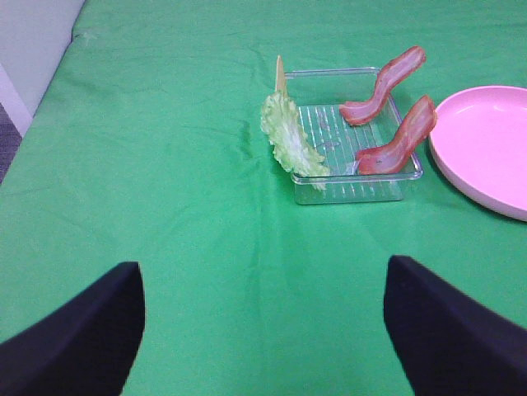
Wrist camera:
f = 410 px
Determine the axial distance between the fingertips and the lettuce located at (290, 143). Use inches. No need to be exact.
12 in
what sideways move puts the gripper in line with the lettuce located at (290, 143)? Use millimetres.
35 mm right
